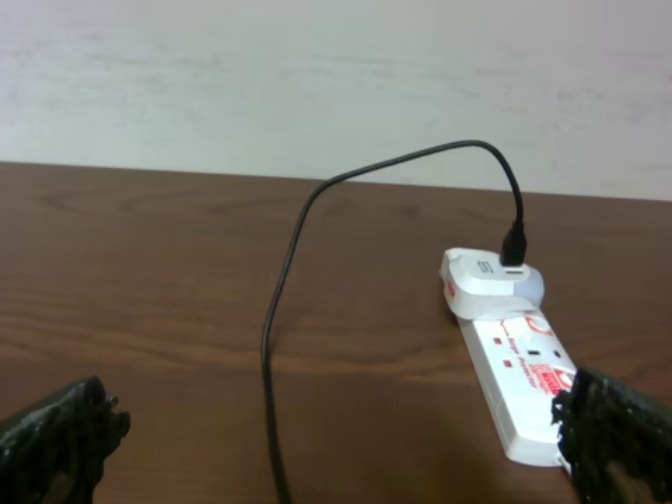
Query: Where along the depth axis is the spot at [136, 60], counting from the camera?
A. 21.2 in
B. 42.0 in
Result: A. 21.2 in
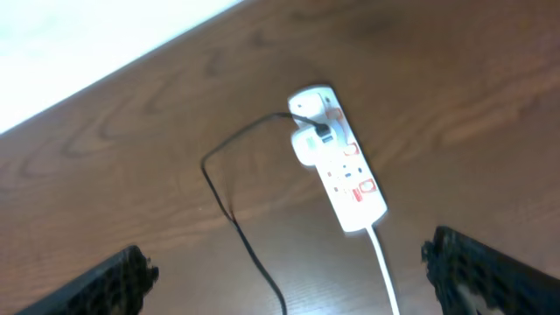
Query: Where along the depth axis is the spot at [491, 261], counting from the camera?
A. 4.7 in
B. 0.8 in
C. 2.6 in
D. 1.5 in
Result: C. 2.6 in
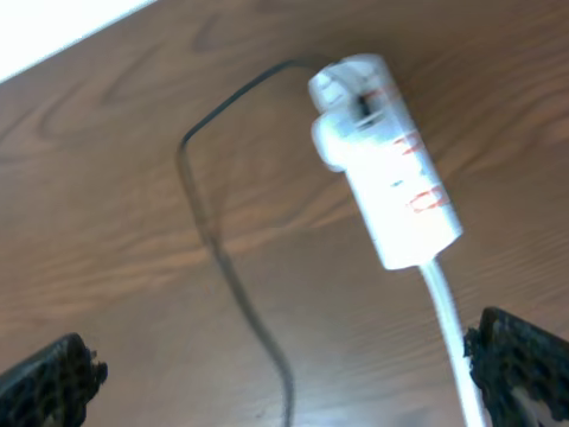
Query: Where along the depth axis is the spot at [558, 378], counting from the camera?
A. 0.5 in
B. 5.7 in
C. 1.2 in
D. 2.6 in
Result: D. 2.6 in
